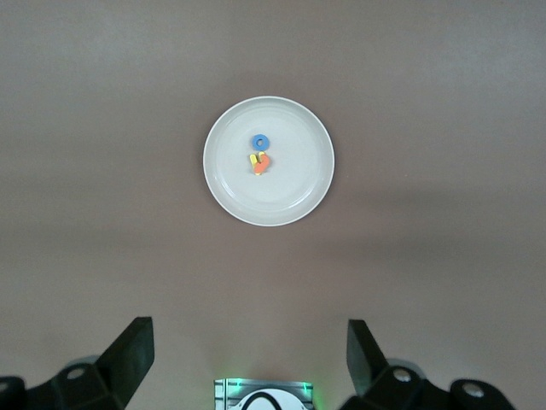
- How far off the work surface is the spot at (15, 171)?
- approx. 0.0 in
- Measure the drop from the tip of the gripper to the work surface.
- approx. 14.9 in
